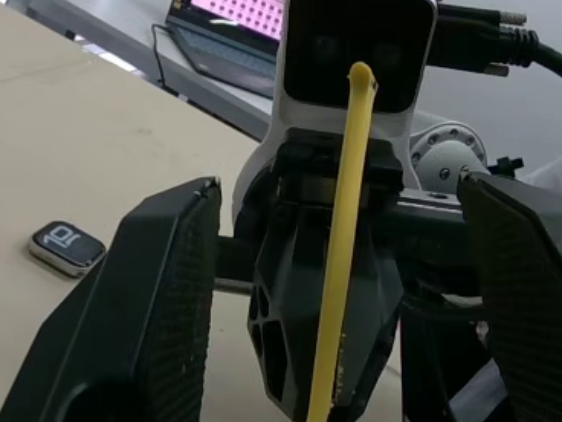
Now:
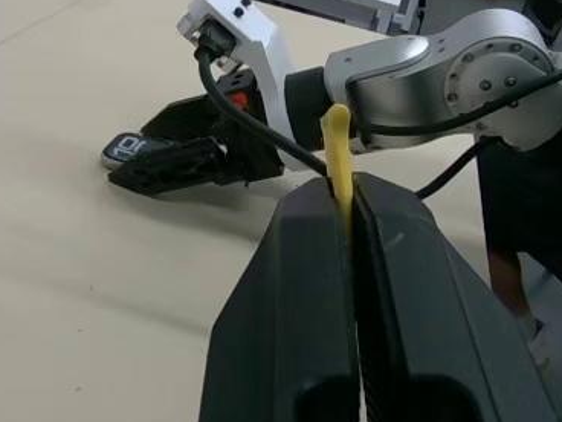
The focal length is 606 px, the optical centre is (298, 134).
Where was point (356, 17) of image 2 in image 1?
hidden
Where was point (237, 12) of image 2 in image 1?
moved
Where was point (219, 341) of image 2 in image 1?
on the gripper
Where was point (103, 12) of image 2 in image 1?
[59, 91]
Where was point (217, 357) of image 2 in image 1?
on the gripper
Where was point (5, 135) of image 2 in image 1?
out of view
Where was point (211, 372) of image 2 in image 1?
on the gripper
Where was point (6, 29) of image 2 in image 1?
out of view
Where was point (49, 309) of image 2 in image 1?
out of view
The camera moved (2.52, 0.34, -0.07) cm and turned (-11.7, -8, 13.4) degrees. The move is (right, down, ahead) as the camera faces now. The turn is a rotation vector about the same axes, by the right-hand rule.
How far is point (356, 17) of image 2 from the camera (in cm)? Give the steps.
In image 1: hidden, so can't triangulate
Depth by eye ≈ 96.9 cm
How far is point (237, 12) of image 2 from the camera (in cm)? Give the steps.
In image 1: it moved, so can't triangulate
Depth by eye ≈ 33.4 cm
